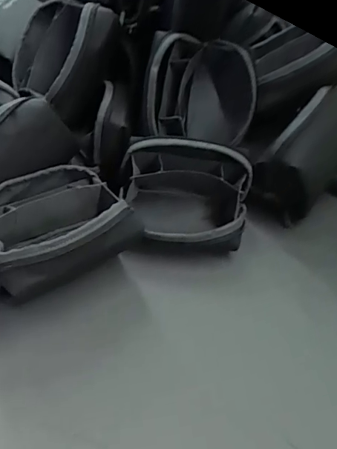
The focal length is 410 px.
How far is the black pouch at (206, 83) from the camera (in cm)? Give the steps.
Endpoints: (145, 81), (256, 96)
Actual span ≈ 15.1 cm
Span in the image = √((256 − 145)² + (96 − 81)²) = 112 px
Distance = focal length × actual span ÷ span in the image = 410 × 15.1 ÷ 112 = 55.3 cm
